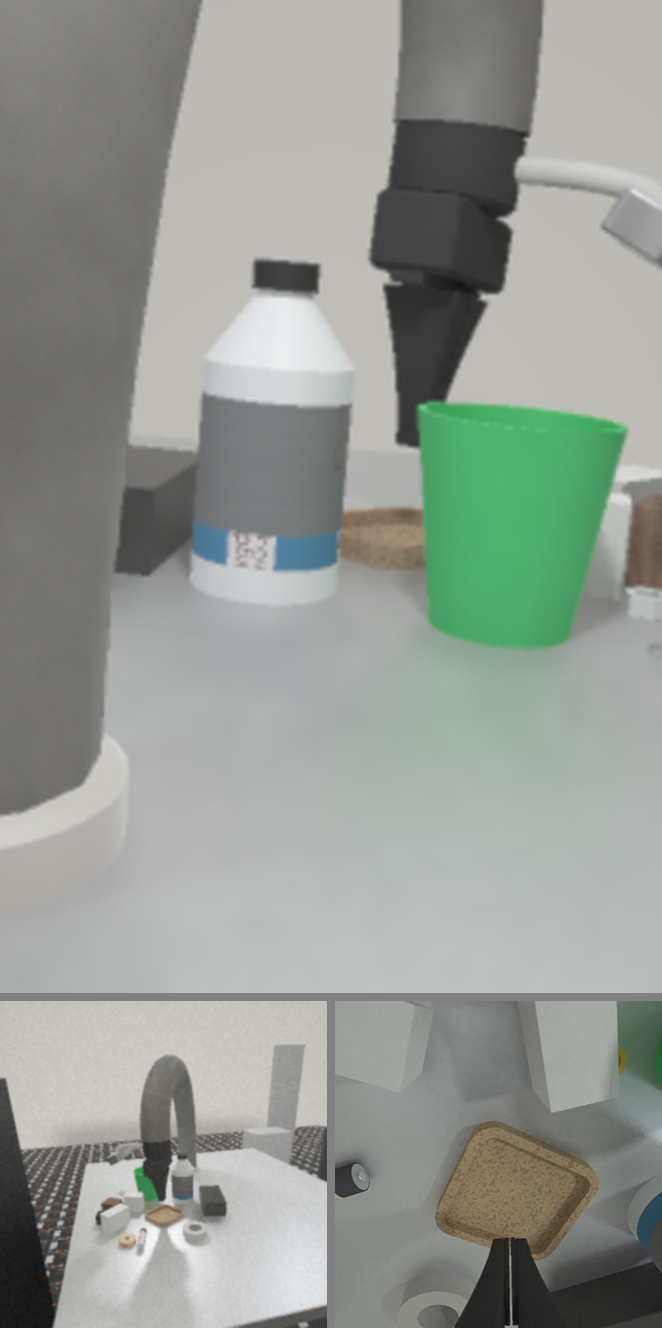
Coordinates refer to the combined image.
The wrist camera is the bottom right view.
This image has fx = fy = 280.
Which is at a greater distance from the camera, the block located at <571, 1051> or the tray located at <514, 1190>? The tray
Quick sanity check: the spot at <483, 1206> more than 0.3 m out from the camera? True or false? False
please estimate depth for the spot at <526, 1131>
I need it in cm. 17.7 cm
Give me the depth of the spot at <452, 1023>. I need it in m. 0.147 m
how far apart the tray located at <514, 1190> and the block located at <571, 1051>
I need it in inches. 4.1 in
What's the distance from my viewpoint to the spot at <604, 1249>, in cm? 22.7 cm
